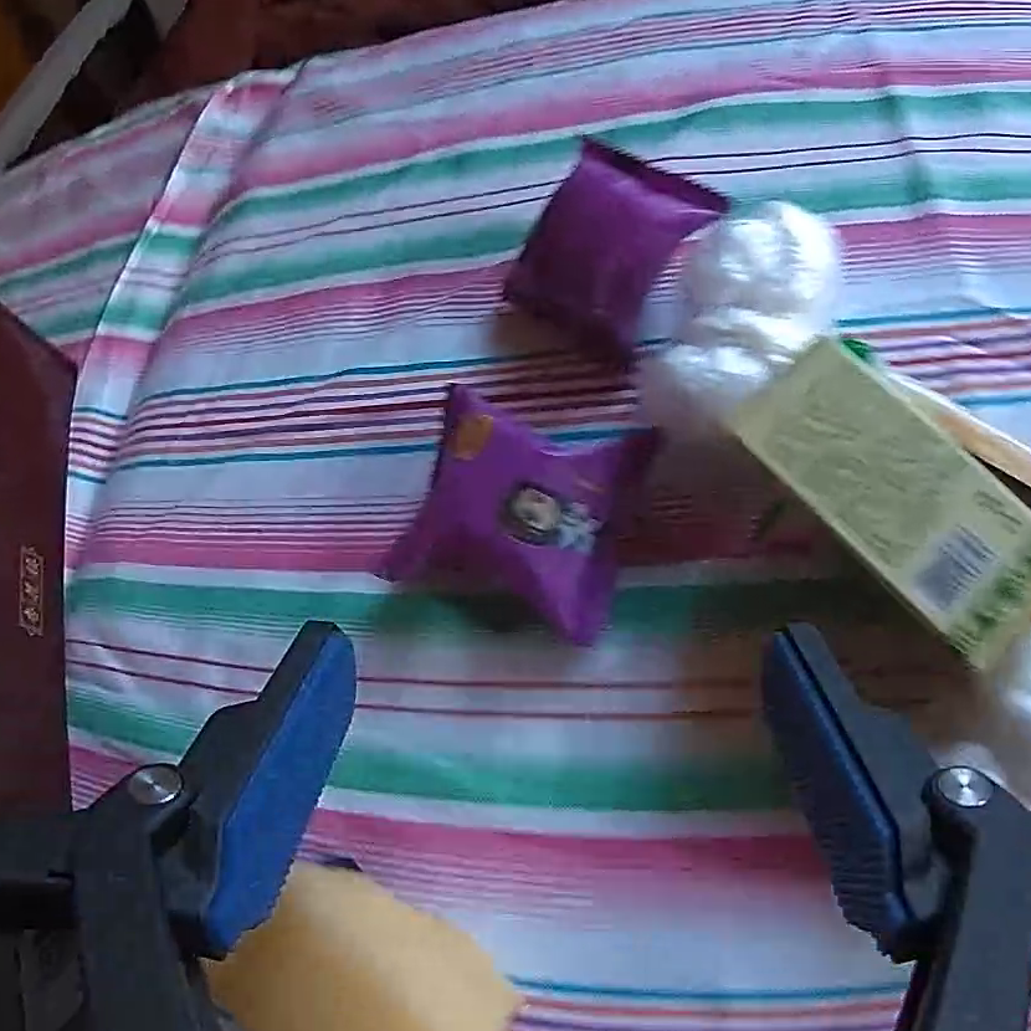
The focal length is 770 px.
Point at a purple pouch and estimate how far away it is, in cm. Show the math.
Pixel: (513, 511)
Edge pixels: (433, 475), (615, 536)
Size in the image = sqrt((615 - 433)^2 + (536 - 475)^2) = 192 px
Actual size ≈ 4.8 cm
Distance = focal length * actual size / size in the image = 770 * 4.8 / 192 = 19.2 cm
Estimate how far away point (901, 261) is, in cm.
22.0
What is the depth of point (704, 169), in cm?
26.0
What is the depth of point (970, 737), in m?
0.127
